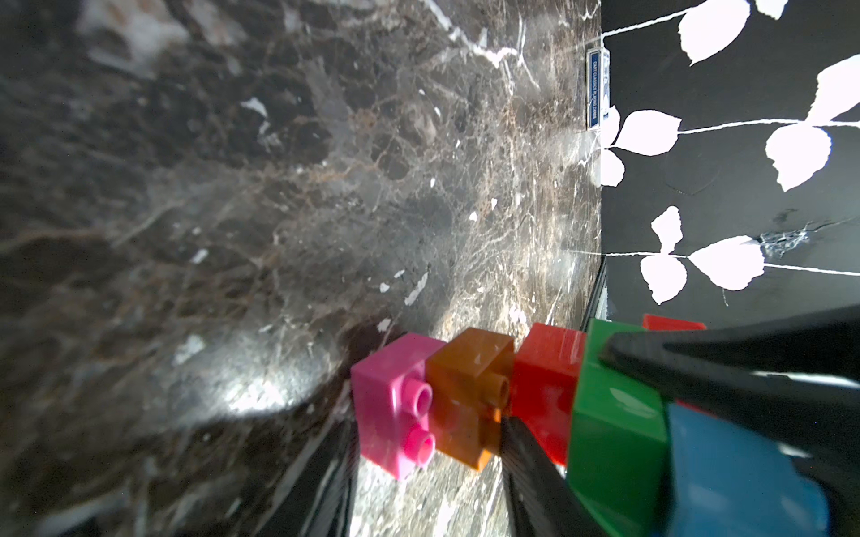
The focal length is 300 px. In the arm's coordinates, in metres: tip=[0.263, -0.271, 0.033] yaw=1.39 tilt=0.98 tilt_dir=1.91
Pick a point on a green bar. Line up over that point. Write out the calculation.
Green bar: pixel (619, 441)
Where the gripper would land: (421, 430)
Offset right in the image ≈ 0.005 m
Offset up in the image ≈ 0.014 m, ignoring height (the point only appears below the landing spot because of the viewpoint)
Image right, in the arm's axes = (cos(yaw), sin(yaw)) = (cos(1.39), sin(1.39)) = (0.180, 0.984)
Image up, in the arm's axes = (-sin(yaw), cos(yaw)) = (-0.984, 0.180)
Move = offset right · image right + offset up · image up = 0.005 · (0.180, 0.984) + 0.014 · (-0.984, 0.180) = (-0.013, 0.007) m
New position = tip + move = (0.263, -0.271) + (-0.013, 0.007) = (0.250, -0.264) m
Length of the move = √((-0.013)² + 0.007²) = 0.015 m
Lined up to begin with (within 0.02 m)? 0.015 < 0.02, so yes
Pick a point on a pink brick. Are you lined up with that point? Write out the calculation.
Pink brick: pixel (392, 394)
Where the gripper would land: (421, 430)
Offset right in the image ≈ -0.008 m
Offset up in the image ≈ 0.013 m
Image right, in the arm's axes = (cos(yaw), sin(yaw)) = (cos(1.39), sin(1.39)) = (0.180, 0.984)
Image up, in the arm's axes = (-sin(yaw), cos(yaw)) = (-0.984, 0.180)
Move = offset right · image right + offset up · image up = -0.008 · (0.180, 0.984) + 0.013 · (-0.984, 0.180) = (-0.014, -0.006) m
New position = tip + move = (0.263, -0.271) + (-0.014, -0.006) = (0.249, -0.277) m
Length of the move = √((-0.014)² + (-0.006)²) = 0.015 m
Lined up (within 0.02 m)? 0.015 < 0.02, so yes
